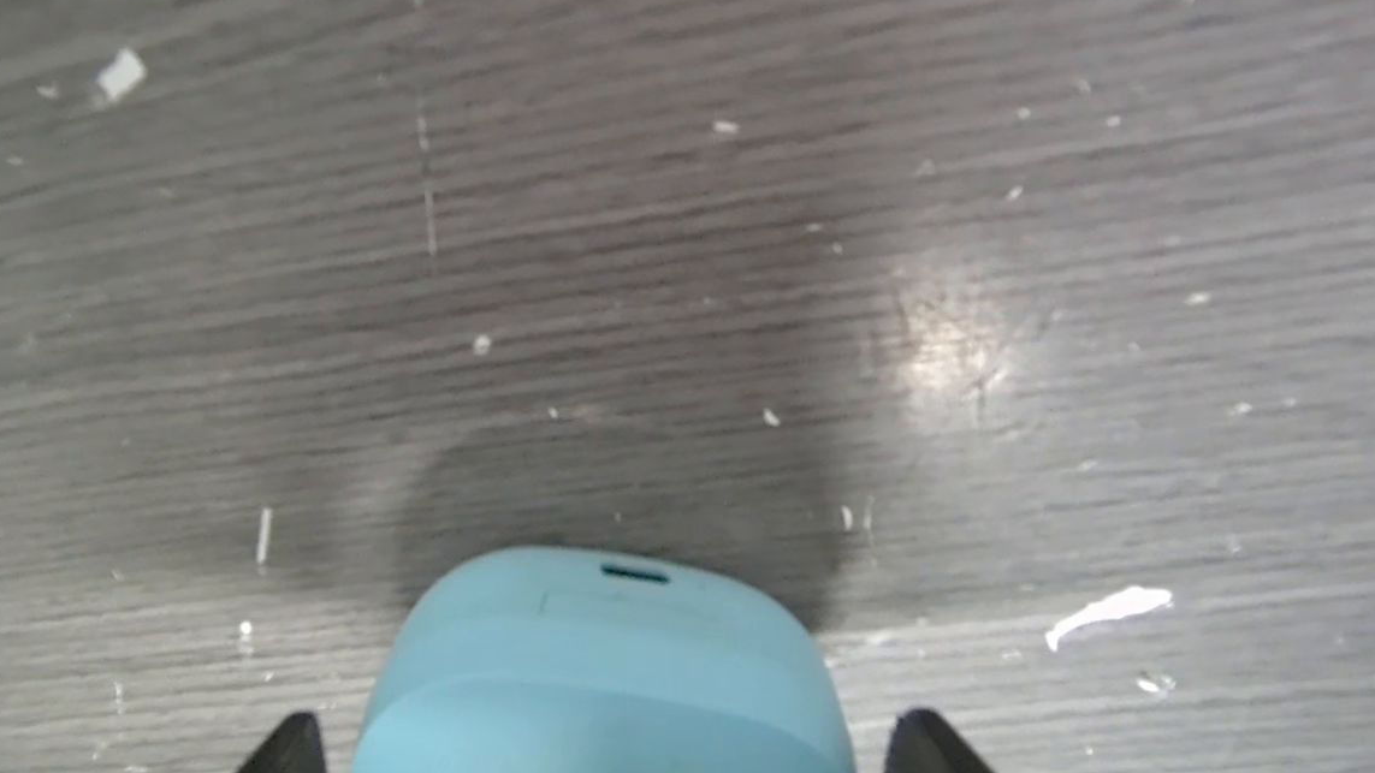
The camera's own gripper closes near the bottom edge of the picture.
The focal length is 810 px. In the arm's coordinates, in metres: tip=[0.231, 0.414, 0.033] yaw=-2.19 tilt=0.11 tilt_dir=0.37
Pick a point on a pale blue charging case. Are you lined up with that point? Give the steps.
Pale blue charging case: at (611, 747)
Where the gripper would land: (628, 750)
Error right in the image ≈ -0.002 m
Error up in the image ≈ 0.008 m
Image right, in the arm's axes = (cos(yaw), sin(yaw)) = (cos(-2.19), sin(-2.19)) = (-0.580, -0.814)
Image up, in the arm's axes = (-sin(yaw), cos(yaw)) = (0.814, -0.580)
Move = error right × image right + error up × image up = -0.002 × (-0.580, -0.814) + 0.008 × (0.814, -0.580) = (0.008, -0.003) m
Goal = tip + move = (0.231, 0.414) + (0.008, -0.003) = (0.239, 0.411) m
Length of the move = √(0.008² + (-0.003)²) = 0.009 m
Lined up (within 0.02 m)? 0.009 < 0.02, so yes
